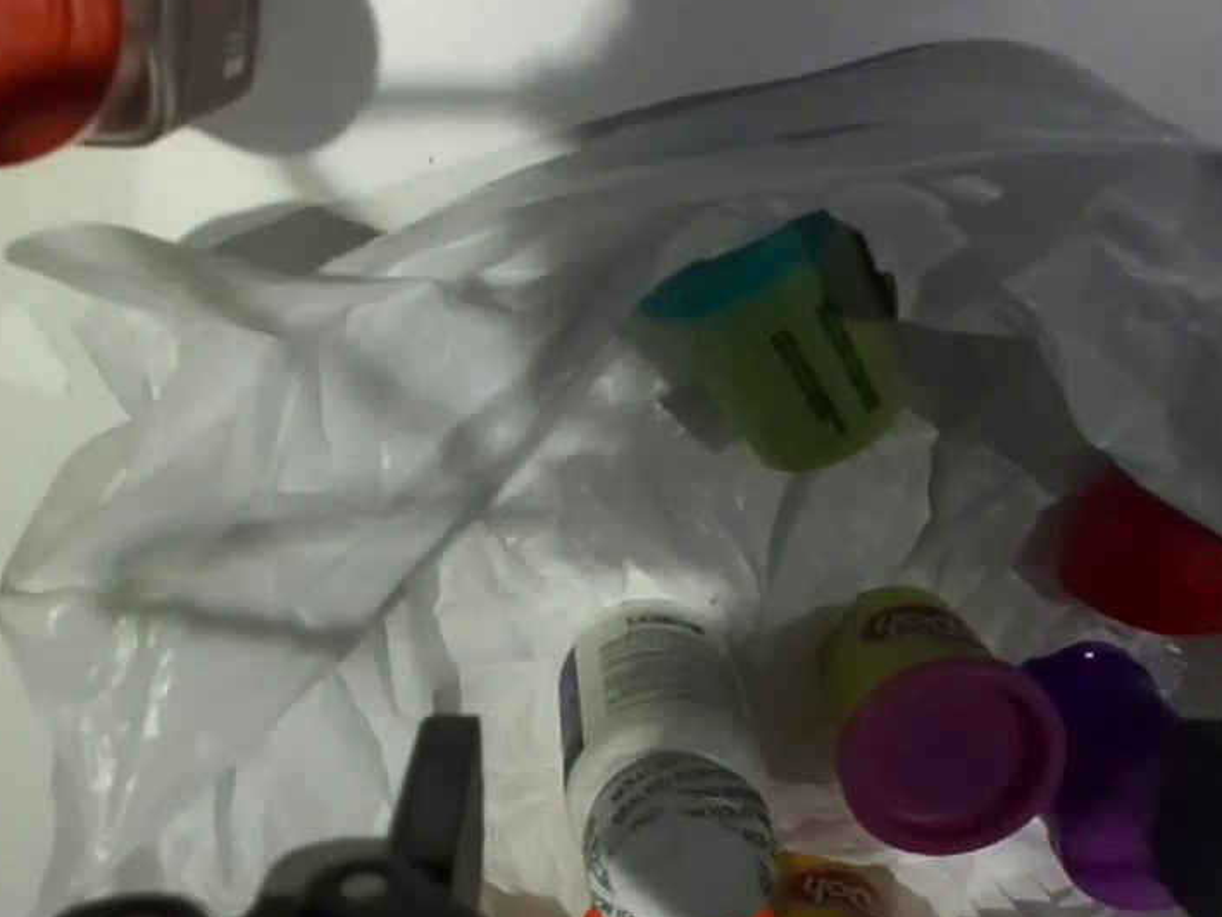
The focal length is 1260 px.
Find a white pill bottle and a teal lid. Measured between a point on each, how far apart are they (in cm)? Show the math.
White pill bottle: pixel (669, 814), depth ~ 25.6 cm
Teal lid: pixel (723, 280), depth ~ 24.3 cm
Gap across the image ~ 10.6 cm
Depth gap = 25.6 - 24.3 = 1.3 cm
Distance = sqrt(gap across the image**2 + depth gap**2) = sqrt(10.6**2 + 1.3**2) = 10.7 cm
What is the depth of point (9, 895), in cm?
36.1
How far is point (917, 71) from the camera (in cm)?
26.3
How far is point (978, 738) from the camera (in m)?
0.290
